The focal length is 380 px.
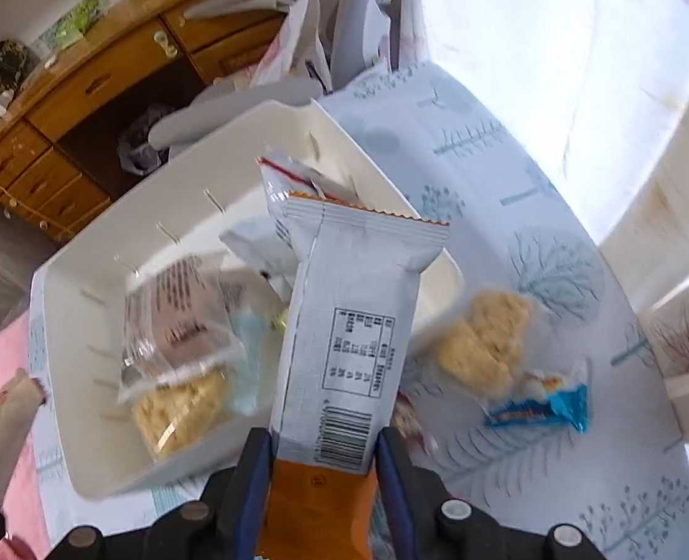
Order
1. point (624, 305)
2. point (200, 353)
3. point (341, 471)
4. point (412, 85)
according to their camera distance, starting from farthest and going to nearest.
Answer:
point (412, 85), point (624, 305), point (200, 353), point (341, 471)

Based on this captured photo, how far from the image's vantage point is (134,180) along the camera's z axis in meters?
1.259

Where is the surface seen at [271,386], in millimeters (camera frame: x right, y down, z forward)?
(-54, 77, 268)

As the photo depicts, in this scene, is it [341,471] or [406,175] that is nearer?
[341,471]

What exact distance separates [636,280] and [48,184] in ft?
4.604

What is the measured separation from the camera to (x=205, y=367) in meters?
0.234

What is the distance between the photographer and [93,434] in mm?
251

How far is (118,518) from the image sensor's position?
0.858ft

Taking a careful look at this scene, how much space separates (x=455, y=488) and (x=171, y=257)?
1.108ft

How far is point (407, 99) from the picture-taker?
1.296 ft

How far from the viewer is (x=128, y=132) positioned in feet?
4.114

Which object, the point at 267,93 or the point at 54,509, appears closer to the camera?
the point at 54,509

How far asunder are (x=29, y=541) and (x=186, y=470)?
0.576 metres

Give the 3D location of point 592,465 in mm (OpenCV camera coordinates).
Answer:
(188, 127, 213)

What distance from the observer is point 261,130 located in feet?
1.067

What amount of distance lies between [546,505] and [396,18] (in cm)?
74.5

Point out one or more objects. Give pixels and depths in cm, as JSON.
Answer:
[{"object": "white bin", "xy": [57, 358], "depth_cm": 26.0}, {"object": "blue wrapper", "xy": [539, 409], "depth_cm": 22.4}, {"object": "tree-print tablecloth", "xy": [557, 259], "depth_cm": 28.5}, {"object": "yellow cake packet", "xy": [484, 337], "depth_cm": 23.8}]

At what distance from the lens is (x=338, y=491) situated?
0.111 metres
